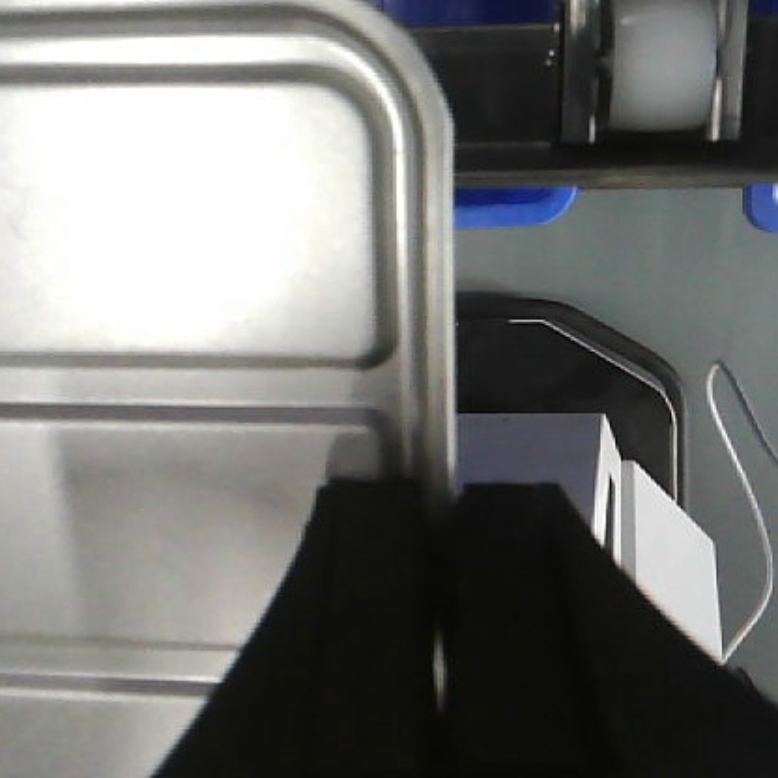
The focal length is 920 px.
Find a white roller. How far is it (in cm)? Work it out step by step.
Pixel: (666, 30)
Endpoints: (612, 61), (715, 61)
Size in pixels = 715 - 612 = 103 px
Real size ≈ 2.3 cm
Distance from the camera = focal length · real size / size in pixels = 920 · 2.3 / 103 = 20.5 cm
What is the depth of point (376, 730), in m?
0.071
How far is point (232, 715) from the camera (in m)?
0.073
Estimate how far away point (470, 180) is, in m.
0.228
